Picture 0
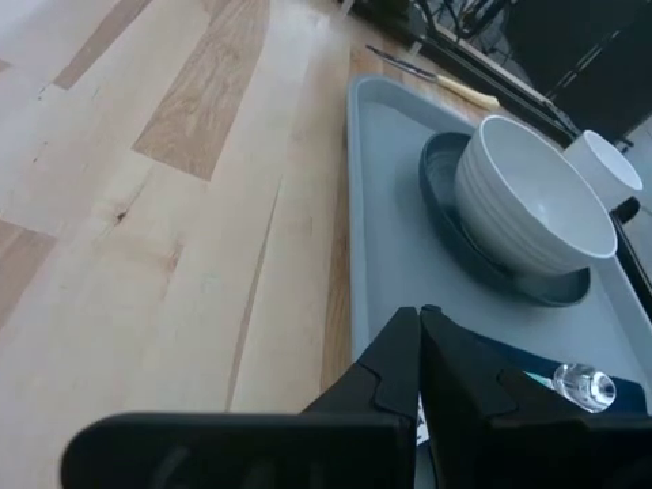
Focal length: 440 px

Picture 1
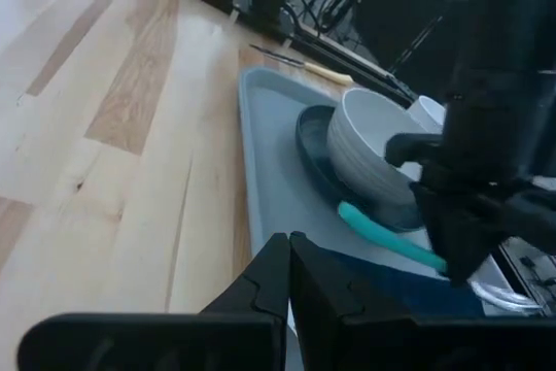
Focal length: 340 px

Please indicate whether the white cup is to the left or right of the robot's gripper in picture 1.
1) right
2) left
1) right
